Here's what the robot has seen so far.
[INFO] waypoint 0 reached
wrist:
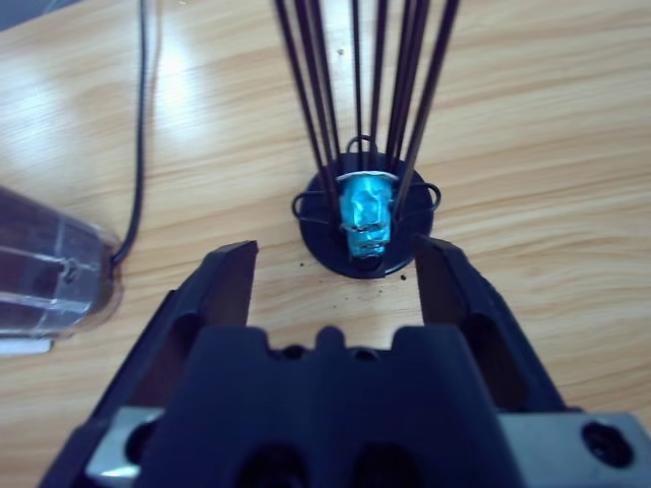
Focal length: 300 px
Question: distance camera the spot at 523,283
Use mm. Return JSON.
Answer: {"estimate_mm": 231}

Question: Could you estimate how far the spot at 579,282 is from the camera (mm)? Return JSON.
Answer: {"estimate_mm": 227}

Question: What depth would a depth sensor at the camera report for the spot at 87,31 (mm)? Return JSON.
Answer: {"estimate_mm": 341}

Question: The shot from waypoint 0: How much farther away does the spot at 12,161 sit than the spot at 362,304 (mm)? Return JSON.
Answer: {"estimate_mm": 69}

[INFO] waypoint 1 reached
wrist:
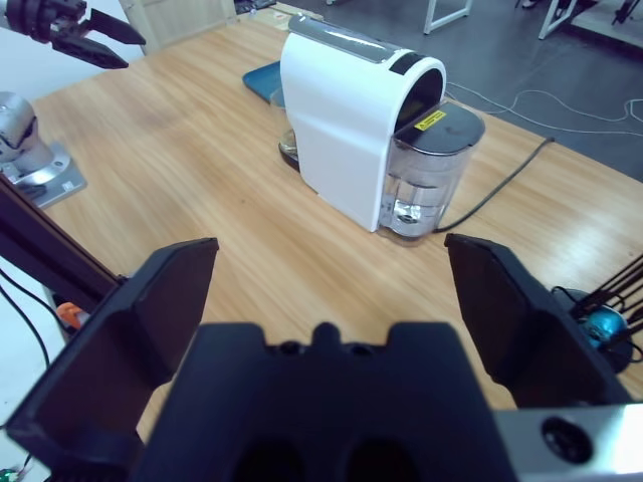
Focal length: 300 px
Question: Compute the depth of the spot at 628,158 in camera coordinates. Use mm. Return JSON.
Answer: {"estimate_mm": 1658}

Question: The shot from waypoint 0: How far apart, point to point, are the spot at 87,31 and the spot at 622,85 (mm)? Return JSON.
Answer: {"estimate_mm": 567}

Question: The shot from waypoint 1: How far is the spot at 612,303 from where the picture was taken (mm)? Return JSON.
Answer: {"estimate_mm": 379}

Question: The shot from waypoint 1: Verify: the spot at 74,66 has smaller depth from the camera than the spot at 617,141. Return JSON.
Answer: {"estimate": true}

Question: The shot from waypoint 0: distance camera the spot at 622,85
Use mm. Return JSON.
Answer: {"estimate_mm": 262}

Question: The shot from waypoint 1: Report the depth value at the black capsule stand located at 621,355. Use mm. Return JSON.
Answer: {"estimate_mm": 333}

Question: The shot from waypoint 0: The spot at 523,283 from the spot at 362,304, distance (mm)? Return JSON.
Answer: {"estimate_mm": 124}

